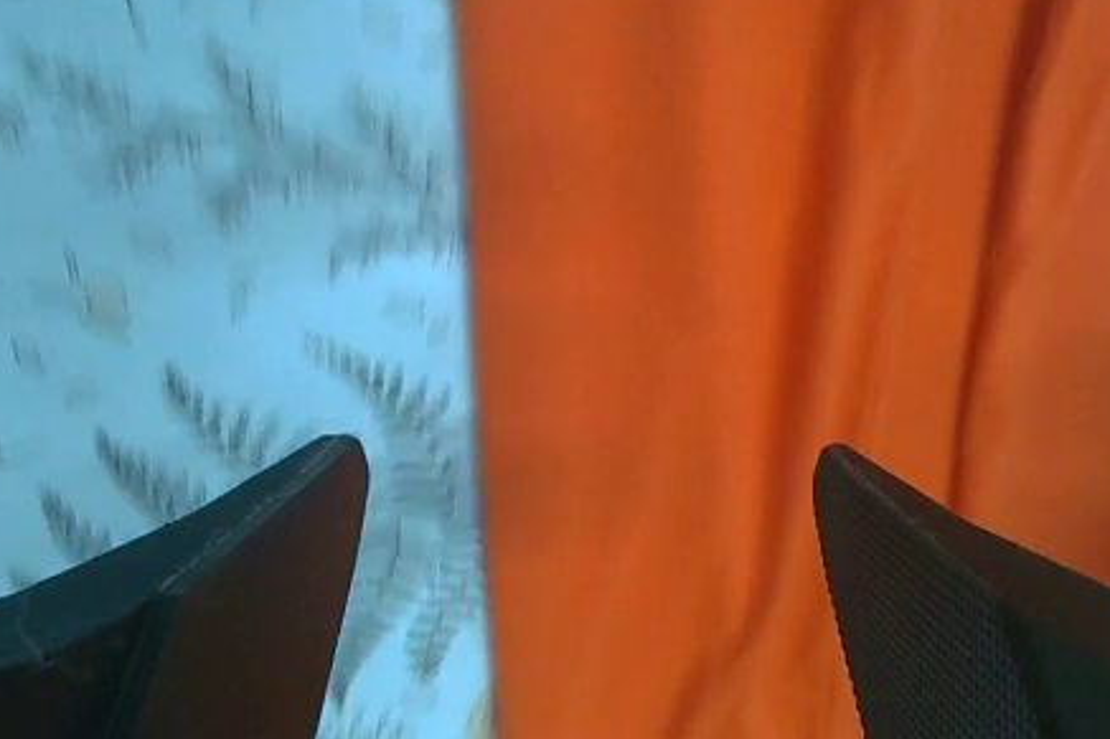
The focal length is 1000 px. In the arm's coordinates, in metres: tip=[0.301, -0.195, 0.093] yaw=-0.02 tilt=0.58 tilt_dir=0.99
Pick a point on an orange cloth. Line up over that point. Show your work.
Orange cloth: pixel (895, 46)
Where the gripper would land: (466, 295)
Offset right in the picture: about 0.094 m
Offset up in the picture: about 0.051 m
Picture right, in the arm's axes = (cos(yaw), sin(yaw)) = (cos(-0.02), sin(-0.02)) = (1.000, -0.020)
Picture up, in the arm's axes = (-sin(yaw), cos(yaw)) = (0.020, 1.000)
Move = offset right * picture right + offset up * picture up = 0.094 * (1.000, -0.020) + 0.051 * (0.020, 1.000) = (0.095, 0.049) m
Target = tip + move = (0.301, -0.195) + (0.095, 0.049) = (0.396, -0.146) m
Distance to move = sqrt(0.095^2 + 0.049^2) = 0.107 m
Lined up to begin with (within 0.02 m)? 0.107 >= 0.02, so no
